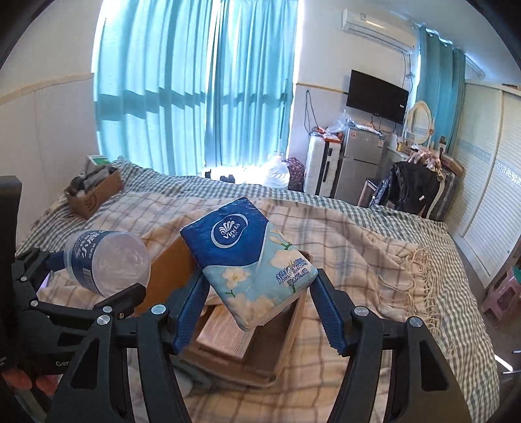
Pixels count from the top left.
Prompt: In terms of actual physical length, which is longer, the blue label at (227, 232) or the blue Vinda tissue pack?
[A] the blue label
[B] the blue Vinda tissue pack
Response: [B]

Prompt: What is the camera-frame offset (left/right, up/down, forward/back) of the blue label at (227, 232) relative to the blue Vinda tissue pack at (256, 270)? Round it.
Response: left 0.02 metres, up 0.02 metres, forward 0.01 metres

